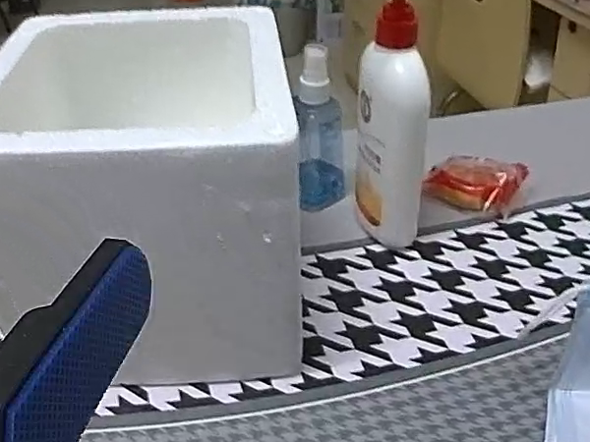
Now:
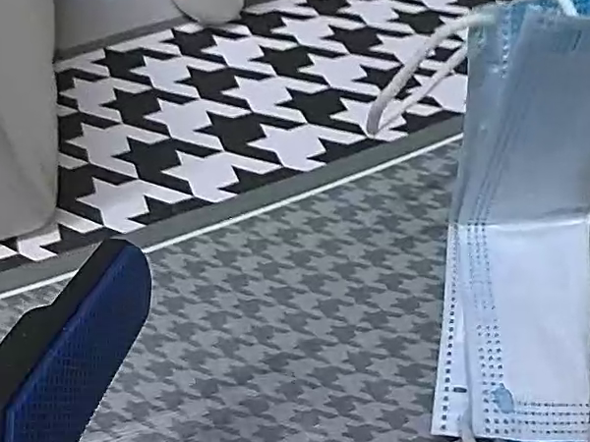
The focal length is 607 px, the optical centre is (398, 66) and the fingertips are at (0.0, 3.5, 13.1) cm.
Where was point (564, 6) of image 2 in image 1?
out of view
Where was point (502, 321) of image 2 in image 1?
out of view
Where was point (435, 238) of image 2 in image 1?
[541, 396]
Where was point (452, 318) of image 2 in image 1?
[550, 439]
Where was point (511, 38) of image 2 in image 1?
out of view
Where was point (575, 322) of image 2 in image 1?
out of view
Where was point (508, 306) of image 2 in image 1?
[582, 435]
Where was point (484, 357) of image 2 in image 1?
out of view
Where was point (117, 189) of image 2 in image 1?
[340, 354]
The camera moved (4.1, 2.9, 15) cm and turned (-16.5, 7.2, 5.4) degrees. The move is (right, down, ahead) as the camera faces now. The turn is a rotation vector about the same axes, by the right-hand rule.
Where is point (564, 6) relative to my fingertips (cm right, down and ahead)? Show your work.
Same point in image 1: out of view, so can't triangulate
Estimated depth ≈ 14.5 cm
Right of the camera ≈ 4.1 cm
Down from the camera ≈ -1.5 cm
From the fingertips = (right, down, depth) - fingertips = (4.1, -1.5, 14.5) - (0.0, 3.5, 13.1) = (4.1, -5.0, 1.4) cm
Between the fingers? no
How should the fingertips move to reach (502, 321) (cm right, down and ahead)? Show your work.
Same point in image 1: out of view, so can't triangulate
Estimated depth ≈ 16.2 cm
Right of the camera ≈ 3.0 cm
Down from the camera ≈ 7.4 cm
From the fingertips = (right, down, depth) - fingertips = (3.0, 7.4, 16.2) - (0.0, 3.5, 13.1) = (3.0, 3.9, 3.1) cm
Between the fingers? no
